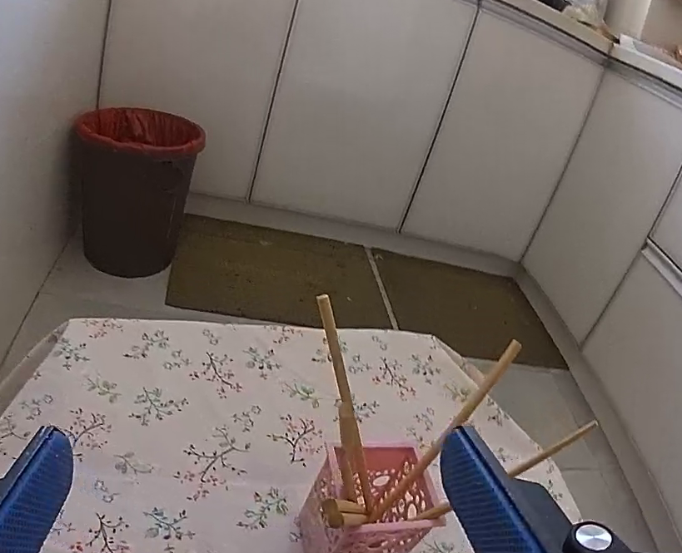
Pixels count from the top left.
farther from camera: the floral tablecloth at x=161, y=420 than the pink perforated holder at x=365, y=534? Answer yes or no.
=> Yes
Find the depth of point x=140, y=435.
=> 42.3 cm
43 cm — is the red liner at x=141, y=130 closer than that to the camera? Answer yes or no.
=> No
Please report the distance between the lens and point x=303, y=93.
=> 112.5 cm
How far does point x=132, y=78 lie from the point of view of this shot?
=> 103.8 cm
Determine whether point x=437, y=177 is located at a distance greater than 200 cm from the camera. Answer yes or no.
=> No
